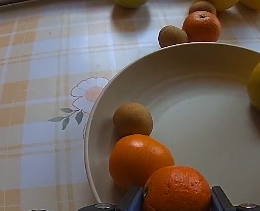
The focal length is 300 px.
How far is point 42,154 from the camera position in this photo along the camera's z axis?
0.214m

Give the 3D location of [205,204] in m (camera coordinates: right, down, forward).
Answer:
(0.033, 0.045, 0.127)

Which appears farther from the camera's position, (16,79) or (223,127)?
(16,79)

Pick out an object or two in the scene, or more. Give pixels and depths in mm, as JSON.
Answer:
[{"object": "orange", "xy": [176, 200], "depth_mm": 126}, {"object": "plate", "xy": [219, 107], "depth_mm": 237}]

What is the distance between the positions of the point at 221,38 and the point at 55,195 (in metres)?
0.226

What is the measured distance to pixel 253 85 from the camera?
8.52 inches

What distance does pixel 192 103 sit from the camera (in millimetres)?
239

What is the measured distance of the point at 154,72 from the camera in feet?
0.790

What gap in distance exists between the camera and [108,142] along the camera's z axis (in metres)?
0.202

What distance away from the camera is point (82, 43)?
0.960 feet

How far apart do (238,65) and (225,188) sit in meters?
0.114

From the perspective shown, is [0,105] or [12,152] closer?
[12,152]

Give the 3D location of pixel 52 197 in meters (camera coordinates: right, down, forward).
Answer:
(-0.054, 0.061, 0.192)

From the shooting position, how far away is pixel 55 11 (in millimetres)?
332

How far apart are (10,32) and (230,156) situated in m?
0.259

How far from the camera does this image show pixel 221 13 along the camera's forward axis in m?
0.332

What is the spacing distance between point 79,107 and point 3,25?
0.538 feet
